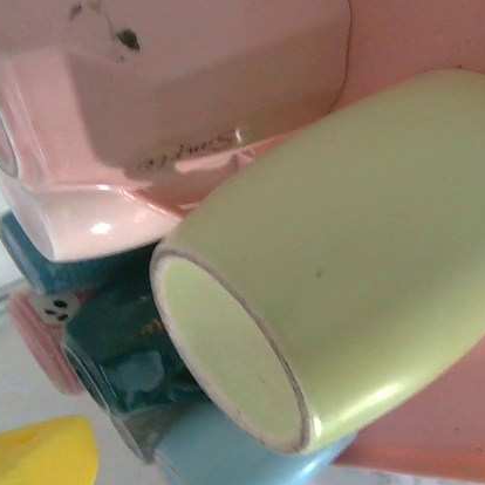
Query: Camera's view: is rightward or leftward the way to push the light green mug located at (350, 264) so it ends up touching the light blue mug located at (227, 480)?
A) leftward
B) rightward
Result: A
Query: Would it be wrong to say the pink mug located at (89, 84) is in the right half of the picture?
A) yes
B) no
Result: A
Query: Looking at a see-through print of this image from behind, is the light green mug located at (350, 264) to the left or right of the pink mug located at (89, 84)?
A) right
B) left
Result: B
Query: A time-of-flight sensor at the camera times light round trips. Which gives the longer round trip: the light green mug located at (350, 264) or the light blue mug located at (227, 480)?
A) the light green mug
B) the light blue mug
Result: B
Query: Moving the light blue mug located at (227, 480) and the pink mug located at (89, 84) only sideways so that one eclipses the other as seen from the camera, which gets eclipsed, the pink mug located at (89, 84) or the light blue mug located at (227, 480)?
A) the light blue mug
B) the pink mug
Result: A
